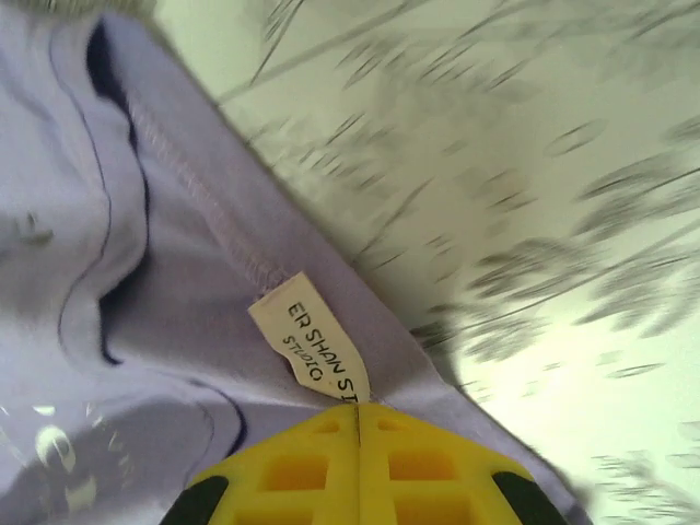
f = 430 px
Query: distance camera the white sewn-in label at pixel <313, 346>
Tell me briefly.
Result: 115 millimetres or so.
Query: The shirt at pixel <120, 273> vs the surface at <677, 101>, which is nearer the lens? Answer in a sentence.
Result: The surface at <677, 101> is closer.
Query: I want to know how far the surface at <412, 348> is from the camera. Tell me briefly.
Result: 113 millimetres or so.
Query: I want to know how far the surface at <384, 63> is from the camera. Answer in a sentence.
Result: I'd estimate 94 millimetres.
Query: Are the camera and the surface at <54, 76> more than 60 millimetres apart?
Result: yes
Query: How far off is the surface at <532, 56> from whoever took this picture? Answer in a sentence.
Result: It's roughly 84 millimetres from the lens.
Query: Say the depth of the surface at <566, 151>. Answer in a sentence.
Result: I'd estimate 88 millimetres.
Query: Distance of the surface at <384, 63> relative to the white sewn-in label at pixel <313, 346>? Tell me briefly.
Result: ~72 millimetres
